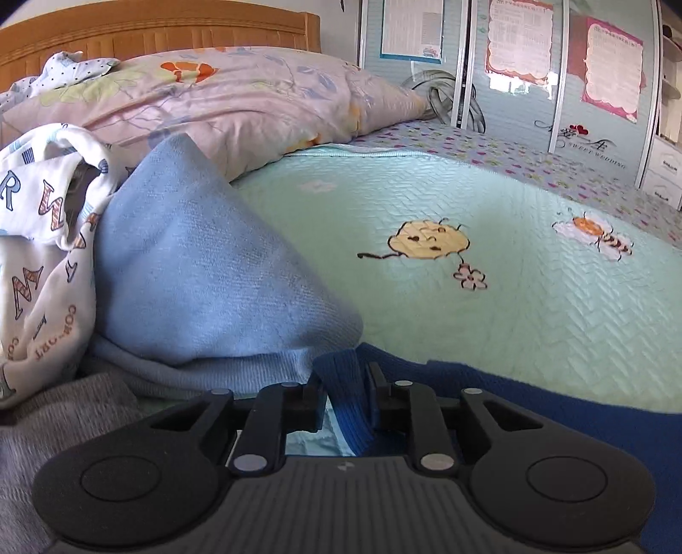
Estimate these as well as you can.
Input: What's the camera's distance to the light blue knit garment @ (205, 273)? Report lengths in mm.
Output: 129 mm
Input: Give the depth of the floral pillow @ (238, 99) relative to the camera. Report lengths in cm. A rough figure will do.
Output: 39 cm
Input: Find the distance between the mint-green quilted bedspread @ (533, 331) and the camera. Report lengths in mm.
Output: 201 mm
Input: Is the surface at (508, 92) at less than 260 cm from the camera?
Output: Yep
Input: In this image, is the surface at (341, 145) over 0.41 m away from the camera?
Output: Yep
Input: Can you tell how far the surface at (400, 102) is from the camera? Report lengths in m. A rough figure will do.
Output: 0.88 m
